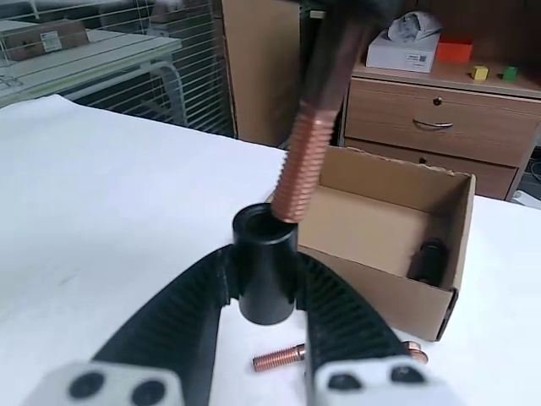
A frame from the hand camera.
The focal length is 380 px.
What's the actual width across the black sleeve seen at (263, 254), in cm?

1.9 centimeters

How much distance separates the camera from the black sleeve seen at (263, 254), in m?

0.113 meters

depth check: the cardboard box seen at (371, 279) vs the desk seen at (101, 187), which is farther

The desk

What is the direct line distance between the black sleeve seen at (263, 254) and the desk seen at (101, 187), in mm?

363 millimeters

